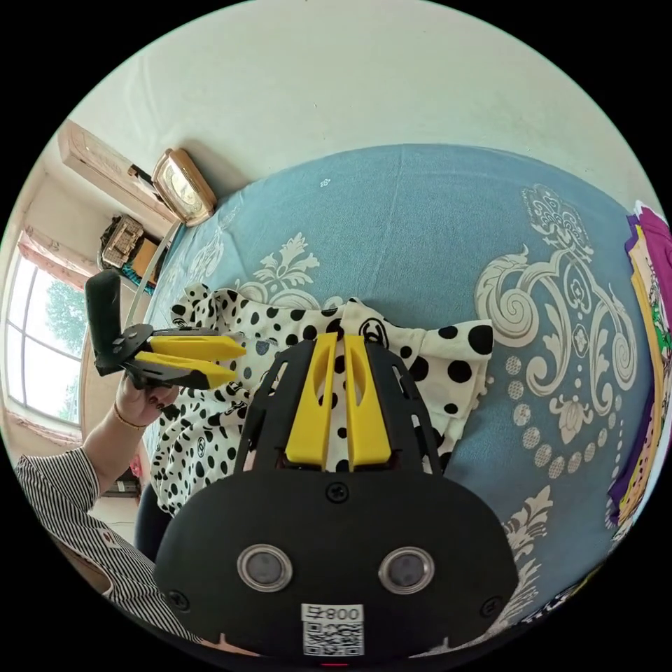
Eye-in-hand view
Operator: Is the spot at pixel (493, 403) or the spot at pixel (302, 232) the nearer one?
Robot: The spot at pixel (493, 403).
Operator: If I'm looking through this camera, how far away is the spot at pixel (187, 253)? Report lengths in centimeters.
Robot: About 61.0 centimeters.
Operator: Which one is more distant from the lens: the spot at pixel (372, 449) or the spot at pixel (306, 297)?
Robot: The spot at pixel (306, 297).
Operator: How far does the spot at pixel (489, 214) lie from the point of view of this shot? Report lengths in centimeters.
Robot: About 16.4 centimeters.
